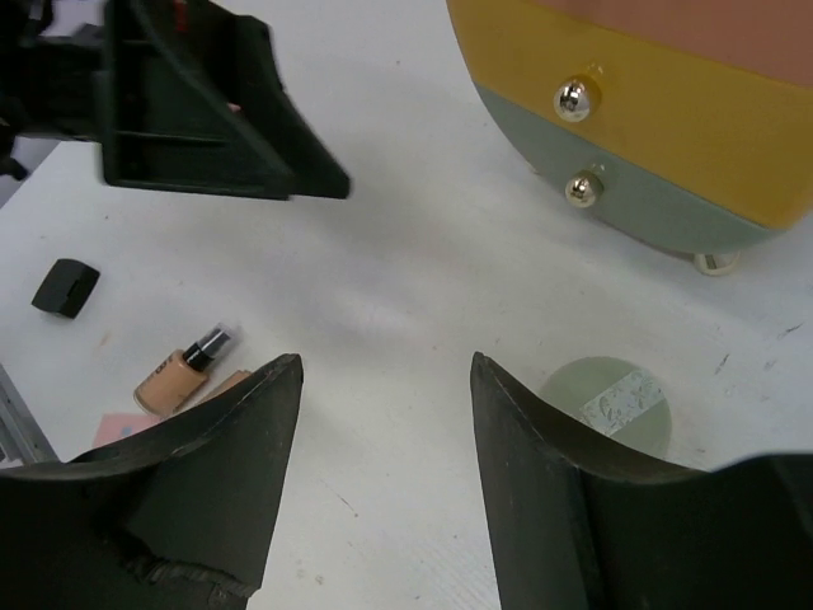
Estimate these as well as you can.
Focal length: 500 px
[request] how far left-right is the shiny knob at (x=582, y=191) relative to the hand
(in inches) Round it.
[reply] right 4
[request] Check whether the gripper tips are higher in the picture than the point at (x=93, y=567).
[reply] yes
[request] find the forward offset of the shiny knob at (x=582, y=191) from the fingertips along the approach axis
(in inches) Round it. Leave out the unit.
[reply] 7
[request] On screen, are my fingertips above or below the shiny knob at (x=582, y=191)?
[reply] below
